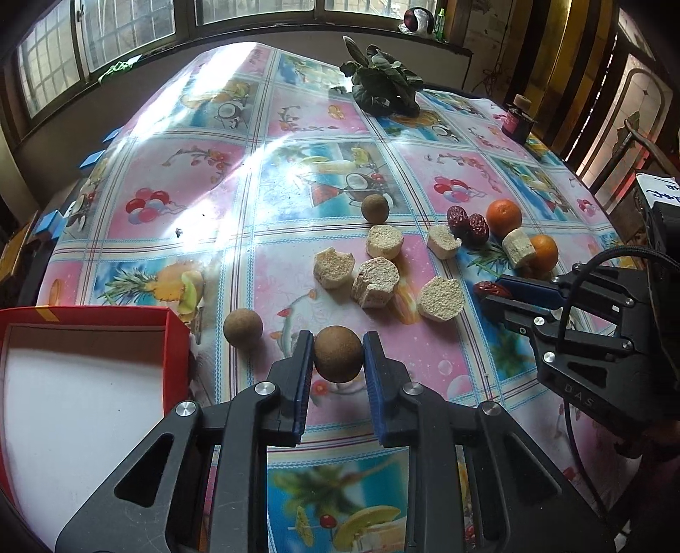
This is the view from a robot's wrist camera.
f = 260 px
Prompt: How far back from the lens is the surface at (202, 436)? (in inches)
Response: Around 2.4in.

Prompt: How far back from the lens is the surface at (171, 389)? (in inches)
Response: Around 4.1in.

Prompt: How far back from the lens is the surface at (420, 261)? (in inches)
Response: Around 7.3in.

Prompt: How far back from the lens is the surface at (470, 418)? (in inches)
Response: Around 2.6in.

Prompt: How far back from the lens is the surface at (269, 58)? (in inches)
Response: Around 12.8in.

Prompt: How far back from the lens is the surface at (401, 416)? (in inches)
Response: Around 2.8in.

